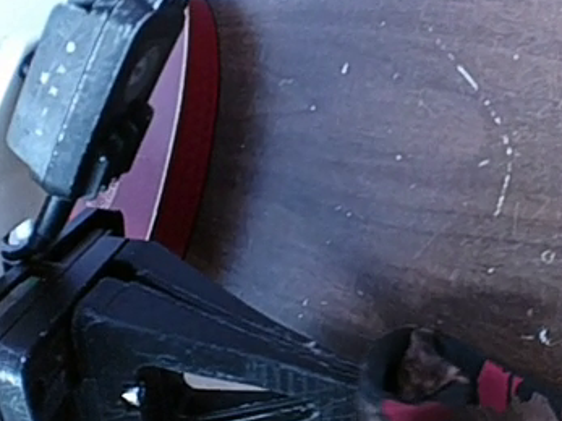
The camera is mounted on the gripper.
Question: Now determine: the surface at column 302, row 185 or the surface at column 140, row 78, which is farther from the camera?
Answer: the surface at column 302, row 185

Question: the surface at column 349, row 276 or the surface at column 17, row 109 nearer to camera
Answer: the surface at column 17, row 109

Question: Estimate depth: the surface at column 501, row 280. (in mm)
Answer: 147 millimeters

Question: How far do you reckon the surface at column 85, row 405 is from the surface at column 302, row 185, in mm?
Answer: 125 millimeters

Question: Range to the surface at column 85, row 405, in mm?
Answer: 131 millimeters

Question: Please report the distance between the lens and the surface at column 164, row 316. (in mm)
Answer: 134 millimeters

Question: I need the actual distance from the surface at column 17, row 109 to the surface at column 349, row 276, not the on-screen one. (in mm)
Answer: 124 millimeters

